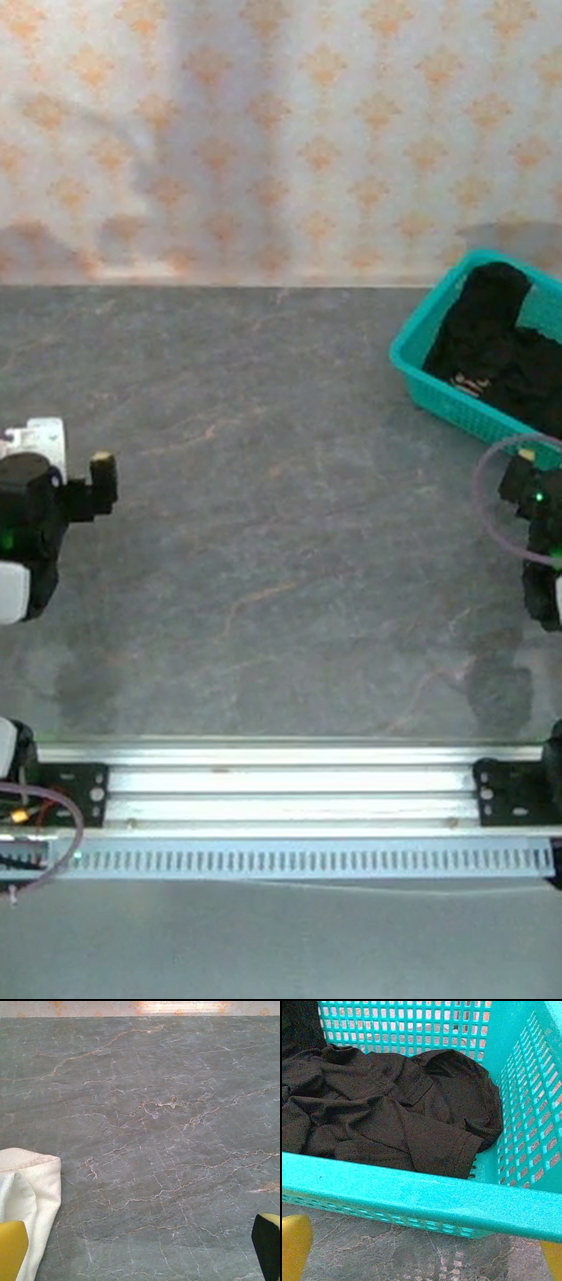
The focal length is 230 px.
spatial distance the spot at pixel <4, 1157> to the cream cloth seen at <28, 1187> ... 5.2 centimetres
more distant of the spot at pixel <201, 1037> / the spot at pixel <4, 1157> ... the spot at pixel <201, 1037>
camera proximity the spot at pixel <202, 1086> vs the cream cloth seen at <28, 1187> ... the cream cloth seen at <28, 1187>
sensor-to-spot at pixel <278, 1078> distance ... 27.0 centimetres
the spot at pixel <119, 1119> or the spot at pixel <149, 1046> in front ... the spot at pixel <119, 1119>
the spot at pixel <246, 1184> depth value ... 18.7 centimetres
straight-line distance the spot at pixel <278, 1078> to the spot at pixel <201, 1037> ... 12.5 centimetres
